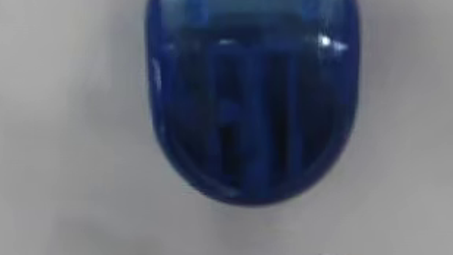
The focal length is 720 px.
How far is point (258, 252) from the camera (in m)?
0.158
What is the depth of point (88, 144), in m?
0.150
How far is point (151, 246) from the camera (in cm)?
16.0
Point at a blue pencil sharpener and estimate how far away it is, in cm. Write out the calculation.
Location: (254, 85)
Edges: (148, 86), (358, 86)
Size in the image = 358 - 148 = 210 px
Real size ≈ 3.7 cm
Distance = focal length × real size / size in the image = 720 × 3.7 / 210 = 12.7 cm
